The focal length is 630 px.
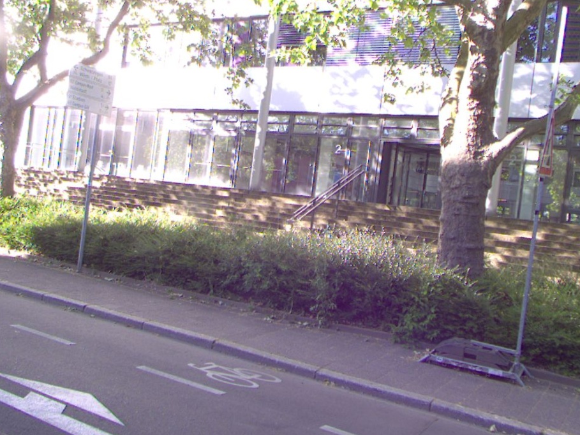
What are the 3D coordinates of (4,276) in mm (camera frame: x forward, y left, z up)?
(10157, 4674, -934)

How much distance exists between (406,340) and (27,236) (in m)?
7.93

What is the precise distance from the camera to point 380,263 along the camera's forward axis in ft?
29.5

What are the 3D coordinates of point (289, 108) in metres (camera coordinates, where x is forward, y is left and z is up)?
(24.43, 0.04, 4.06)

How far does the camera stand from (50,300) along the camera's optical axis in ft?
29.1

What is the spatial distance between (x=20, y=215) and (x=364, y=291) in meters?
7.92

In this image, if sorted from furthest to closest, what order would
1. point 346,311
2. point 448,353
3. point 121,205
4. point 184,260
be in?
point 121,205 → point 184,260 → point 346,311 → point 448,353

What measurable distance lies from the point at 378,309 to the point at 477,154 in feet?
8.11

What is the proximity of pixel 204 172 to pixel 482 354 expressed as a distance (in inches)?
923

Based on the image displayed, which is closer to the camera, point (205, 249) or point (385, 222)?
point (205, 249)

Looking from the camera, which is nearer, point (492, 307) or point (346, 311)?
point (492, 307)

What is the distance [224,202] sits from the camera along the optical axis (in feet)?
63.9

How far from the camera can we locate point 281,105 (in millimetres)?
24592

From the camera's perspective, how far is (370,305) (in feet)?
28.5

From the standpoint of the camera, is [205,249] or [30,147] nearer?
[205,249]

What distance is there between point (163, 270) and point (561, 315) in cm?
617

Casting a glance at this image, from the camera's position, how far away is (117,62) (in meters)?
29.4

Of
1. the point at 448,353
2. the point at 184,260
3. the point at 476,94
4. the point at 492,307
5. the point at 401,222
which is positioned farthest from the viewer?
the point at 401,222

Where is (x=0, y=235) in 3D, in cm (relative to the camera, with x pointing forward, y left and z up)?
(1267, 591, -34)

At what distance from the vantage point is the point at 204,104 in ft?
87.0

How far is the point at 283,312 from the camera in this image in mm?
9331

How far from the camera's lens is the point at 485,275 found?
8.86 m

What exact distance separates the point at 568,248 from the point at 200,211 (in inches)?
402
